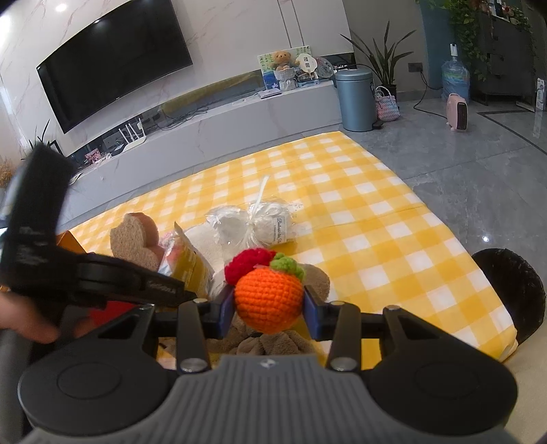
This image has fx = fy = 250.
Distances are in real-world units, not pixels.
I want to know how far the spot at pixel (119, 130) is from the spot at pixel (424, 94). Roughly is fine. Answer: 9 feet
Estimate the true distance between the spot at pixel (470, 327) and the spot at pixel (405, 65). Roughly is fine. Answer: 8 feet
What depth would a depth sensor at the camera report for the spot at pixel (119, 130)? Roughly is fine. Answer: 5 feet
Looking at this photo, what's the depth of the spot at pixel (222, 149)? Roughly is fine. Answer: 6 feet
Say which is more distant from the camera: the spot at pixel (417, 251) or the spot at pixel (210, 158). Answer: the spot at pixel (210, 158)
